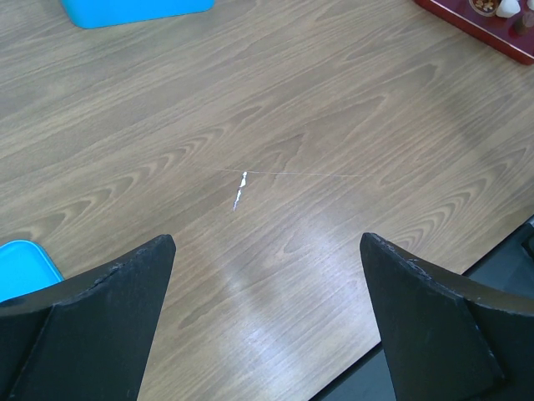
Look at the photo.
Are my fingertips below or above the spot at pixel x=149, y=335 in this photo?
above
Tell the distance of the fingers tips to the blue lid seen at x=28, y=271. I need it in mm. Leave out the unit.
296
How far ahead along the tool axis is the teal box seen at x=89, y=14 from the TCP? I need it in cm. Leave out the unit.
33.1
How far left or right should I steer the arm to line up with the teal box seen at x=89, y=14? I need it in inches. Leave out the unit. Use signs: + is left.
8.2
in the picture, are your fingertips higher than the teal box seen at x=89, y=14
no
